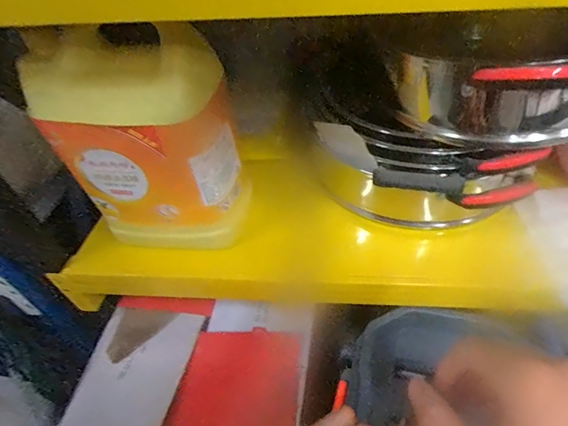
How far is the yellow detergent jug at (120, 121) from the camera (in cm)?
45.3
